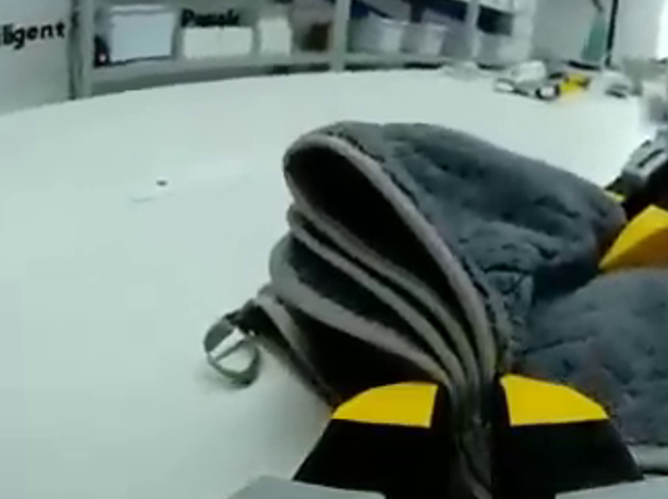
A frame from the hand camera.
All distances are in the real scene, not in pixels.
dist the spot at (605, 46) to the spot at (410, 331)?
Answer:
231.1 cm
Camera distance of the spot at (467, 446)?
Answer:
10.7 cm
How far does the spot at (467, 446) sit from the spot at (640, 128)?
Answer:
95.0 cm
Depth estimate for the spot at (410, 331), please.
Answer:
12.4 cm
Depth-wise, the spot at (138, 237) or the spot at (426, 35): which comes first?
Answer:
the spot at (138, 237)
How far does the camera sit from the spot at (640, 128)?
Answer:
75.0 cm
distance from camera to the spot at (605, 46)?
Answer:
171.0 cm
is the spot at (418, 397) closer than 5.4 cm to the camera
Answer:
nope
